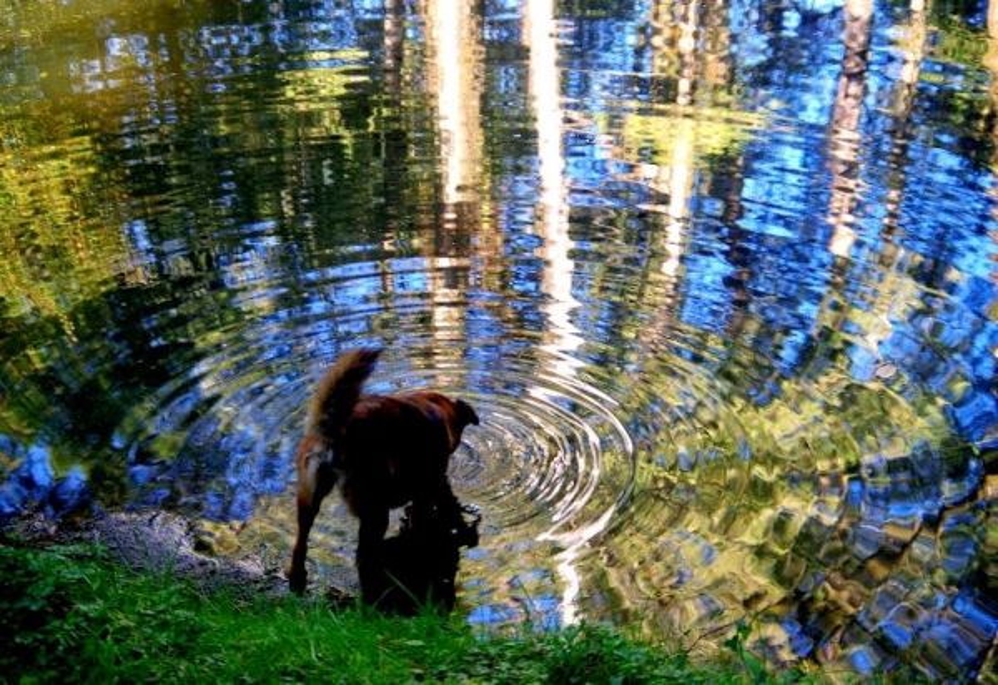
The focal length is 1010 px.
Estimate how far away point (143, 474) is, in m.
6.566
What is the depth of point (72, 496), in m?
6.375
